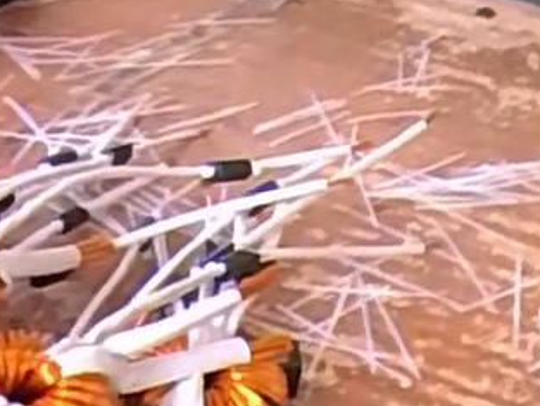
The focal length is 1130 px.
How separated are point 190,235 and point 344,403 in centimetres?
16.7

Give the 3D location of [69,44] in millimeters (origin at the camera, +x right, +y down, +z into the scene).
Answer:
(-196, -156, 1138)

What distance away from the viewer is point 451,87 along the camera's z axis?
114.0 cm

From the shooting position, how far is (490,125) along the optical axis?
106.3cm

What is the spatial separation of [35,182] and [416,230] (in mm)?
292

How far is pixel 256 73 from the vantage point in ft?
3.707

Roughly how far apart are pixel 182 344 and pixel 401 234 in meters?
0.284

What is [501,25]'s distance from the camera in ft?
4.209

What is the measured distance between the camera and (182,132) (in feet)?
3.253

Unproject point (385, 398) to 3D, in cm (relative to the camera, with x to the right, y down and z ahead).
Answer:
(7.3, 12.3, 70.7)

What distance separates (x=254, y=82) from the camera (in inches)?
43.64

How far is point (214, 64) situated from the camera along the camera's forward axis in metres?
1.131

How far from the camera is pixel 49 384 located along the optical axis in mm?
562

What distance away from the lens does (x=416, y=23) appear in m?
1.274

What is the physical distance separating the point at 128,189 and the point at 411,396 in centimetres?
28.5

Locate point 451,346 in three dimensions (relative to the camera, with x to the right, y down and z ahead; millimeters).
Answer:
(123, 97, 759)
